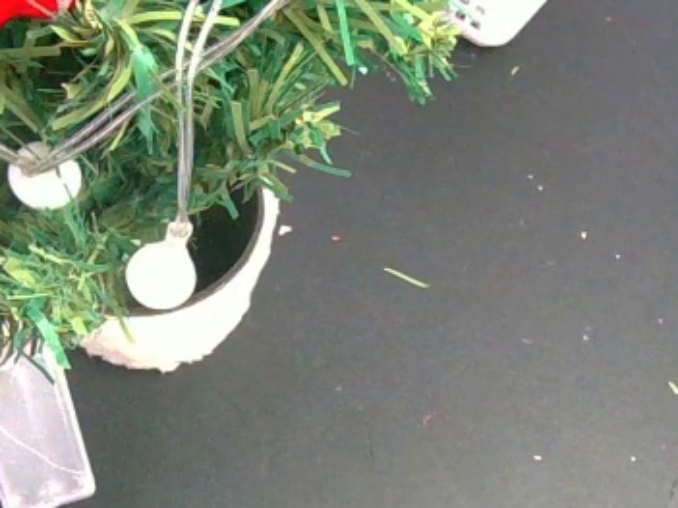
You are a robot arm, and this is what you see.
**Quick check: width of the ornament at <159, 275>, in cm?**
about 1.5 cm

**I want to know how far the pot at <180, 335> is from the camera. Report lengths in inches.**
about 11.9 in

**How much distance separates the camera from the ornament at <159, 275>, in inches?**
about 6.8 in

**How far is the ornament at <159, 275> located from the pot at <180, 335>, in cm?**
about 13.2 cm

